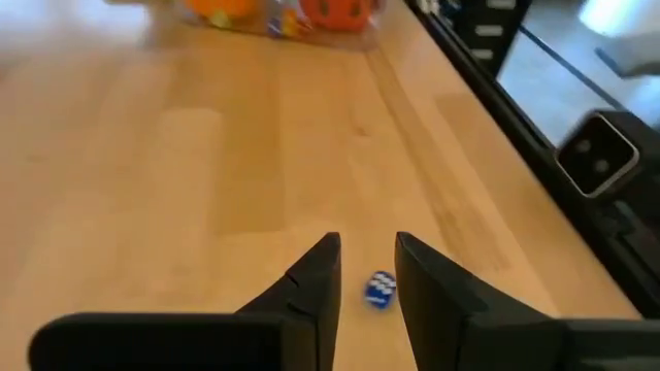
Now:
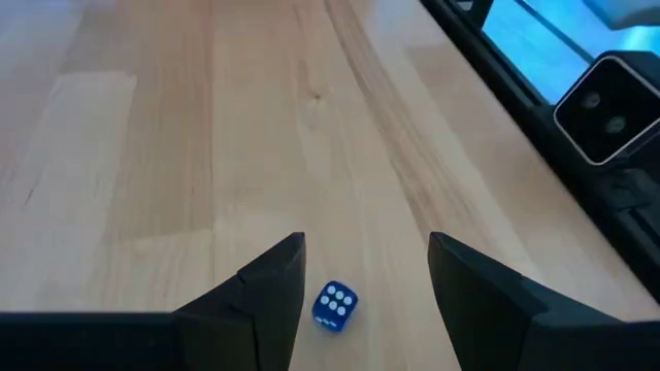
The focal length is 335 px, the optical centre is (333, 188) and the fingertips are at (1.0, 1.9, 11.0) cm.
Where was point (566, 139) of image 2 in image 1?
[565, 176]
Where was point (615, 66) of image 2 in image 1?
[600, 121]
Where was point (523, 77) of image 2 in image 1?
[531, 123]
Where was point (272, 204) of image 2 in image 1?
[331, 214]
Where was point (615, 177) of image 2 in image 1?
[604, 209]
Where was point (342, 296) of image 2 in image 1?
[388, 280]
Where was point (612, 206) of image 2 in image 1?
[601, 231]
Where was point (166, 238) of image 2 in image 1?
[254, 235]
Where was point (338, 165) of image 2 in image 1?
[381, 188]
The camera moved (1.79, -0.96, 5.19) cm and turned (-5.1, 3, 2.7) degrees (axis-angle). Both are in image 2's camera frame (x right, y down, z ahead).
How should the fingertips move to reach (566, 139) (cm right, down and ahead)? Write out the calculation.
Match in image 1: (565, 176)
Lens distortion: small
Corrected for the turn = (565, 176) rotated by (5.1, -3, -2.7) degrees = (540, 137)
Parallax in x = 540 - 566 = -26 px
Pixels from centre = 540 - 333 = 207 px
Depth = (focal length × move right - pixels from centre × move ahead) / parallax = (335 × 1.79 - 207 × 5.19) / (-26) = (599.65 - 1074.33) / (-26) = -474.68 / (-26) = 18.3 cm
Right of the camera ≈ 12.9 cm
Down from the camera ≈ -2.7 cm
From the fingertips = (right, down, depth) - fingertips = (12.9, -2.7, 18.3) - (1.0, 1.9, 11.0) = (11.9, -4.6, 7.3) cm
If I closed now, would that point be between the fingertips? no
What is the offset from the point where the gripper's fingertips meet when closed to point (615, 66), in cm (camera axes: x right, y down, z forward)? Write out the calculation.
Match in image 1: (600, 121)
Lens distortion: small
Corrected for the turn = (600, 121) rotated by (5.1, -3, -2.7) degrees = (574, 81)
Parallax in x = 574 - 615 = -41 px
Pixels from centre = 574 - 333 = 241 px
Depth = (focal length × move right - pixels from centre × move ahead) / parallax = (335 × 1.79 - 241 × 5.19) / (-41) = (599.65 - 1250.79) / (-41) = -651.14 / (-41) = 15.9 cm
Right of the camera ≈ 13.6 cm
Down from the camera ≈ -5.9 cm
From the fingertips = (right, down, depth) - fingertips = (13.6, -5.9, 15.9) - (1.0, 1.9, 11.0) = (12.6, -7.8, 4.9) cm
If I closed now, would that point be between the fingertips? no
